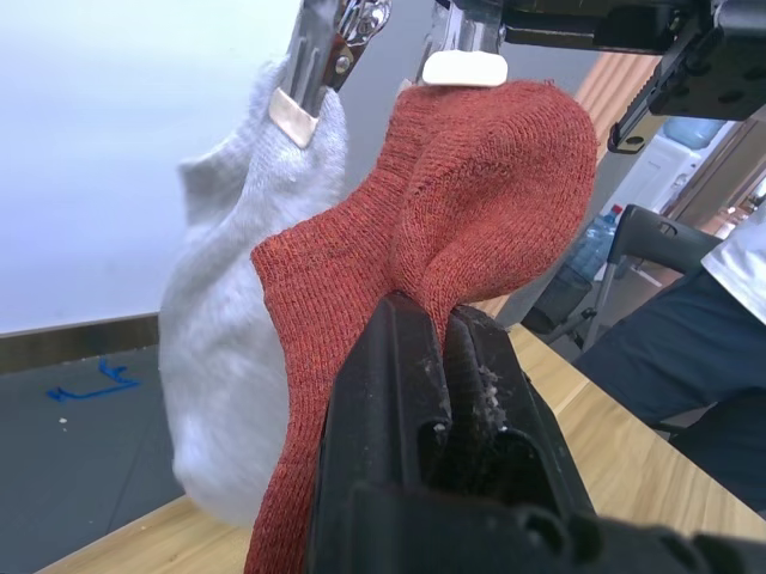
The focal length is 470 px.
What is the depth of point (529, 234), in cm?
9.7
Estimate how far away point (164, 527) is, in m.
0.25
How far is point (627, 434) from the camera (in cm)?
44.4
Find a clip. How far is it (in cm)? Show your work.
Location: (333, 30)
Opposite edges: (292, 39), (347, 75)
Apparent span = √((347 − 292)² + (75 − 39)²) = 66 px
True span ≈ 1.9 cm
Distance = focal length × true span / apparent span = 470 × 1.9 / 66 = 13.5 cm
